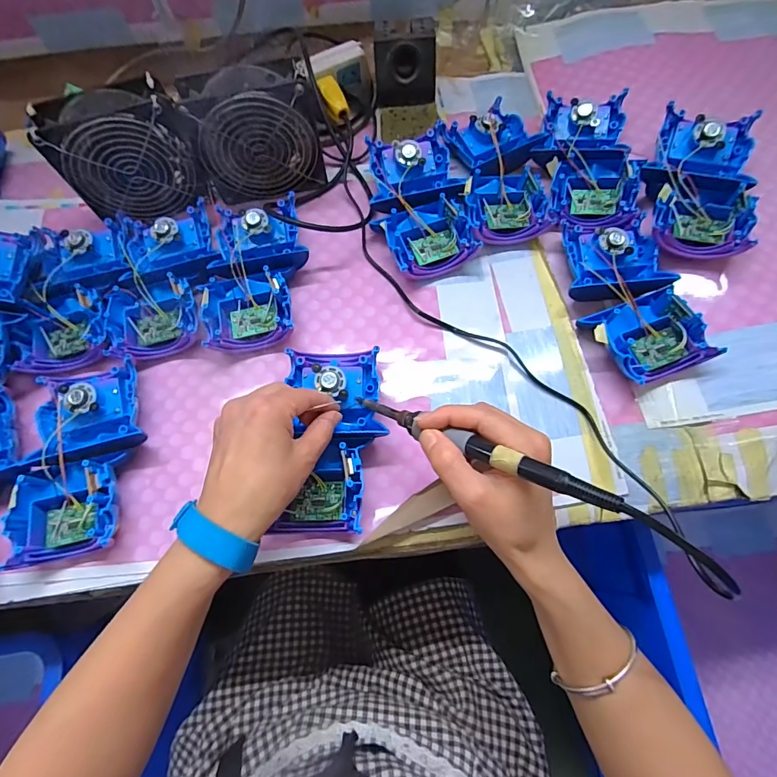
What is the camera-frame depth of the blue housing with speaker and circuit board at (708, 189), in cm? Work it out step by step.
Edge pixels: (702, 115), (702, 259)
Actual size across the line of sight: about 13.9 cm
Apparent size = 259 - 115 = 144 px
Focal length: about 440 px
Depth = focal length * actual size / apparent size = 440 * 13.9 / 144 = 42.5 cm
